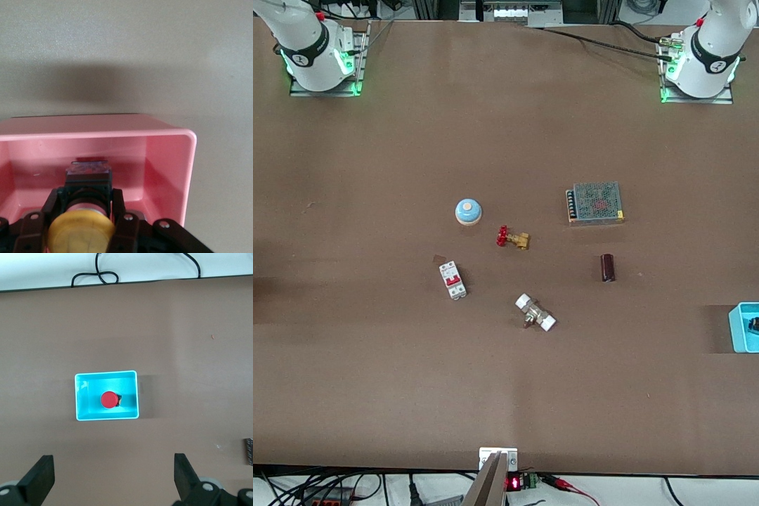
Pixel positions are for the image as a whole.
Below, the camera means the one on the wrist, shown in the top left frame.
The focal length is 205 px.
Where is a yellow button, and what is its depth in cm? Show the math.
Location: (82, 235)
Endpoints: (48, 230), (114, 230)
Span in pixels = 114 - 48 = 66 px
Real span ≈ 3.5 cm
Depth = focal length × real span / span in pixels = 205 × 3.5 / 66 = 10.9 cm
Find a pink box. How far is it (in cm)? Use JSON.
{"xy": [163, 158], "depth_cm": 16.0}
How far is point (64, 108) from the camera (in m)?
0.18
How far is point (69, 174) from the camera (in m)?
0.15
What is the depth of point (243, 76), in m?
0.18
